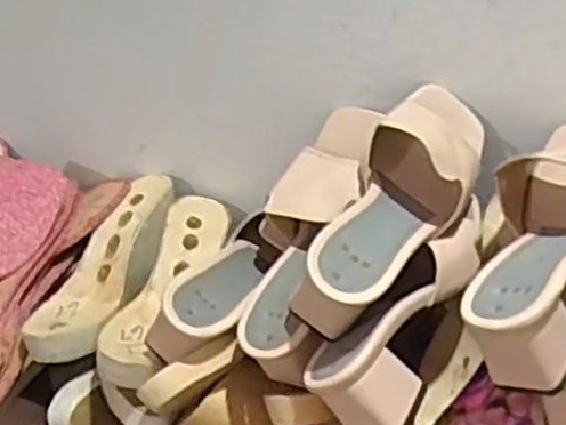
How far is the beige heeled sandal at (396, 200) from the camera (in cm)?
60.7
